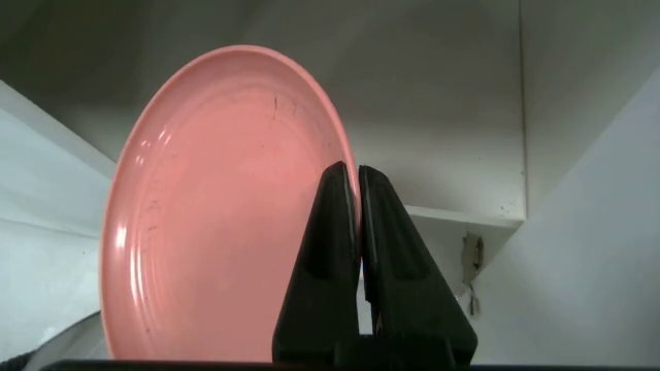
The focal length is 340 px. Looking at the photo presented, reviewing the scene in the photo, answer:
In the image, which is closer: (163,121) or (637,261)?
(637,261)

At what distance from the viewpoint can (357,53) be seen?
39.4 cm

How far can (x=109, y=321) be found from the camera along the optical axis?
181 millimetres

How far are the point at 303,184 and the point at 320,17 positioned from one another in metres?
0.36

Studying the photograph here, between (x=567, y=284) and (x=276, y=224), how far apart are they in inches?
5.47

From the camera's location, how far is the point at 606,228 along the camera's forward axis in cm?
12.7

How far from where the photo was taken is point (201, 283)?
0.17 metres

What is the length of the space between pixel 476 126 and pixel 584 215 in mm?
186

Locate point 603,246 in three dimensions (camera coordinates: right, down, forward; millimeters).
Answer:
(106, 26, 129)

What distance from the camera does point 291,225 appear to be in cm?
14.6

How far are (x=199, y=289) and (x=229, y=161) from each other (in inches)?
2.65

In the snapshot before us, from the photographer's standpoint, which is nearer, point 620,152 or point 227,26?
point 620,152

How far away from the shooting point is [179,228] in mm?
184

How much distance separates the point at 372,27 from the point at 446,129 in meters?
0.17

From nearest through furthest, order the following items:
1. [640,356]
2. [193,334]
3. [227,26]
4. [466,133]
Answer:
1. [640,356]
2. [193,334]
3. [466,133]
4. [227,26]

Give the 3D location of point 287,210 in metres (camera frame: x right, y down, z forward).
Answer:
(-0.018, 0.013, 0.149)

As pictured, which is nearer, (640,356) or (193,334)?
(640,356)

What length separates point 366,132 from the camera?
33.7 cm

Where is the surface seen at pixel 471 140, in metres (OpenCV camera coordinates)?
(0.131, -0.037, 0.308)

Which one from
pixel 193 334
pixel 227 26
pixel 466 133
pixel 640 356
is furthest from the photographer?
pixel 227 26

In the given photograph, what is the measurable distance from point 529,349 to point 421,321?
7.35 inches

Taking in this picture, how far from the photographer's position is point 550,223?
0.18 m

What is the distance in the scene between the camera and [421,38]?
384mm
